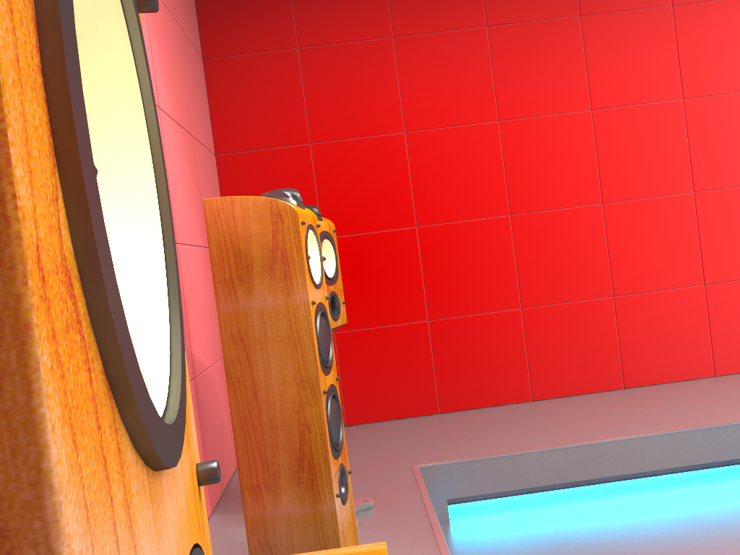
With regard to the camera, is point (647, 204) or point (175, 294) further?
point (647, 204)

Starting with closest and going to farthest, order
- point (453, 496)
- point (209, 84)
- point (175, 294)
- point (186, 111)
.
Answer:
point (175, 294), point (453, 496), point (186, 111), point (209, 84)

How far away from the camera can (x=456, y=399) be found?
3403 mm

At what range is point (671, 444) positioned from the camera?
104 inches

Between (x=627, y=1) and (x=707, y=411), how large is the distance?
214 cm

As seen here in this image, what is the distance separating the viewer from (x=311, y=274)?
5.06 ft

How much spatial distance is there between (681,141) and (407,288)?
1.66 meters

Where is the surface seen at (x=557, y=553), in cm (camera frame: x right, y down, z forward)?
(66, 97, 224)

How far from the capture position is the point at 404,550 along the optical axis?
6.11ft

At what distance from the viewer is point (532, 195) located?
11.2ft

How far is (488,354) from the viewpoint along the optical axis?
340 centimetres

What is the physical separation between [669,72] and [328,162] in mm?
1879

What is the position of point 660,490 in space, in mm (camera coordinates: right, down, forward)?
(1211, 886, 2669)

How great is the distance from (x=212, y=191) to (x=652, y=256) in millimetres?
2319

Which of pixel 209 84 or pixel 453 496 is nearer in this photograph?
pixel 453 496

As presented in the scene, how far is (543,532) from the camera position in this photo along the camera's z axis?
95.1 inches

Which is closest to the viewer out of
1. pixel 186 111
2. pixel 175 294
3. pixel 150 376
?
pixel 150 376

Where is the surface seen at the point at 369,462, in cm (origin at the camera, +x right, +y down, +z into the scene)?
(0, 79, 272)

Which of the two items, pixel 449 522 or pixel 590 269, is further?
pixel 590 269

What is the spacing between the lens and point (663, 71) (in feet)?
11.2

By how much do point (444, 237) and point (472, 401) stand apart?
88 cm

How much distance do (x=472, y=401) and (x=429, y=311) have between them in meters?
0.53

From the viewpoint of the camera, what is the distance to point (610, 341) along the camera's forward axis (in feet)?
11.2
